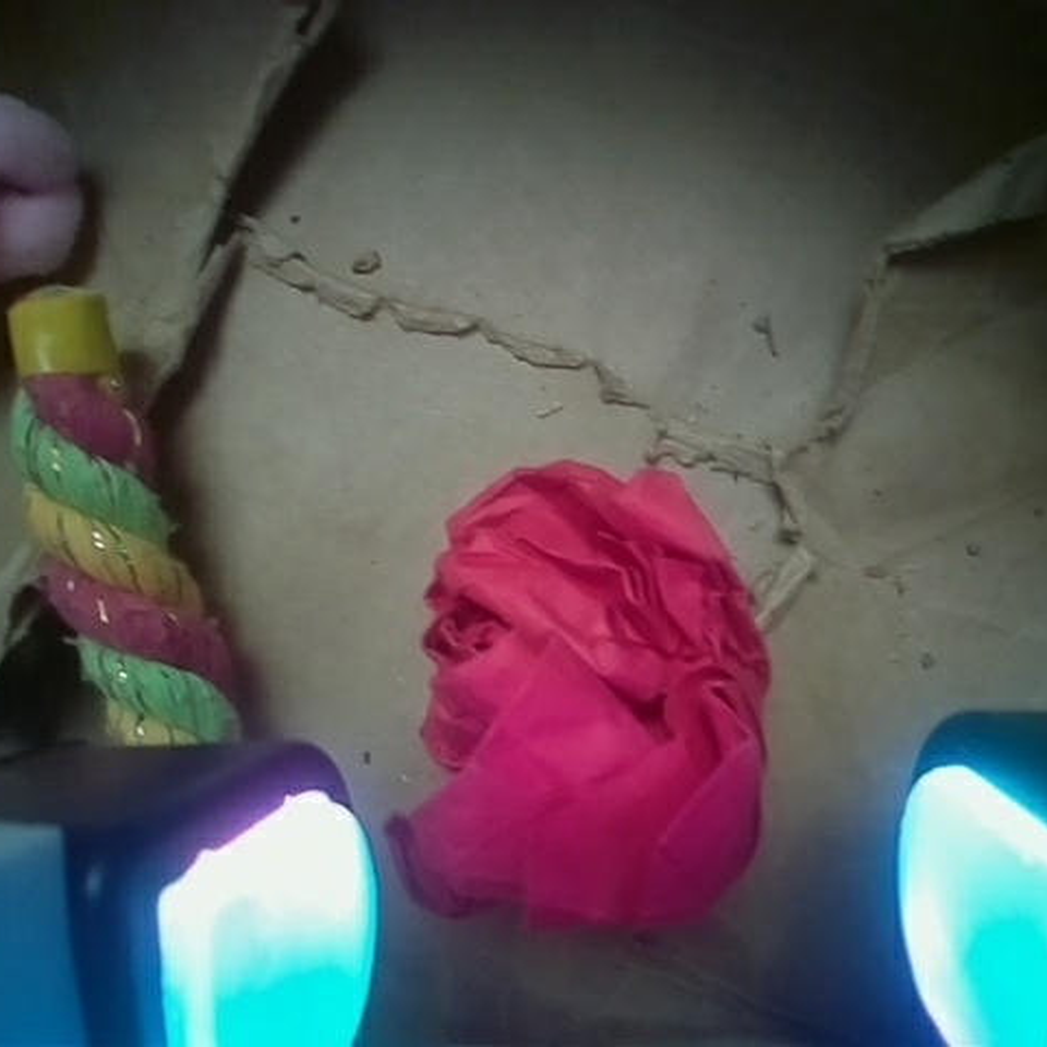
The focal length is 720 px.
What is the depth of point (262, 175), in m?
0.121
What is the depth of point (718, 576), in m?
0.099
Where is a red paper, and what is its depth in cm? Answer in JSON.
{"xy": [592, 642], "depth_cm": 8.5}
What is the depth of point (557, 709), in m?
0.077
